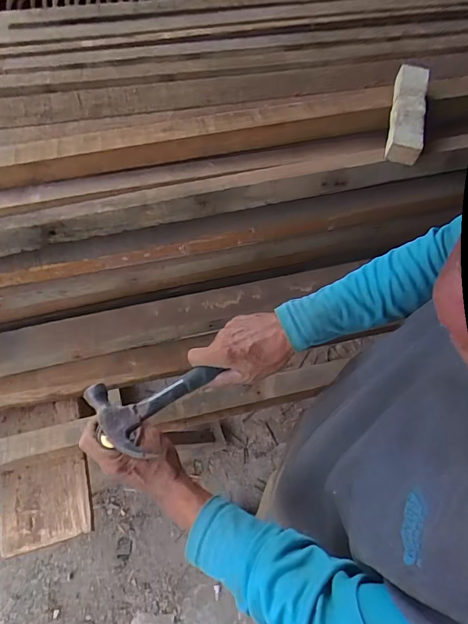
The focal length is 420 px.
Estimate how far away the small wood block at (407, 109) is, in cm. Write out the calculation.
Edges: (415, 65), (402, 165)
Physical size ≈ 16.8 cm
Size in the image = √((415 − 402)² + (165 − 65)²) = 101 px
Distance = focal length × physical size ÷ size in the image = 420 × 16.8 ÷ 101 = 69.9 cm
